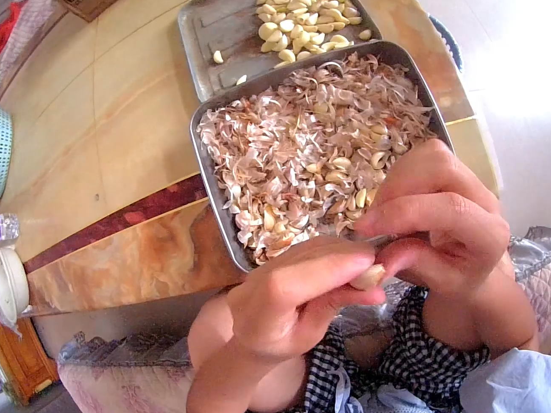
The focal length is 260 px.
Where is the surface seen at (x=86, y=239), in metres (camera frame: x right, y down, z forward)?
(-0.315, 0.050, 0.348)

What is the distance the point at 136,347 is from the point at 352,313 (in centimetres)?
62.2

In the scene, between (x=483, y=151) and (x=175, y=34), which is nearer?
(x=483, y=151)

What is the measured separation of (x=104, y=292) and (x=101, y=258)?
5.9 centimetres

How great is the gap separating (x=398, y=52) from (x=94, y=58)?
1.634 feet

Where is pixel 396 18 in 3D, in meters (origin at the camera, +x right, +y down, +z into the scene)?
(0.162, -0.262, 0.260)

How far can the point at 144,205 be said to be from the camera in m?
0.326

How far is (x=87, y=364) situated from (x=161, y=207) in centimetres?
68.5

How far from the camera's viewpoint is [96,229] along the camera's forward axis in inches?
13.50

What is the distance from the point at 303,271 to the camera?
9.3cm

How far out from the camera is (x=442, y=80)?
0.832 feet

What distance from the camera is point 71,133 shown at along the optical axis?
0.351 m

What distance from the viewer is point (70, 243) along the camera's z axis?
1.172 ft

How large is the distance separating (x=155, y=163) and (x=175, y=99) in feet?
0.299

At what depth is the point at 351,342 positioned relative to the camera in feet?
1.427

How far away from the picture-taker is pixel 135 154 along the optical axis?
0.326 m

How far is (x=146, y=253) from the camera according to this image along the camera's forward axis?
327 mm

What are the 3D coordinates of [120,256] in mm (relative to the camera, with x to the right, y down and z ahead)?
(-233, 72, 336)

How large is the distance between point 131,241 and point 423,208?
0.360m
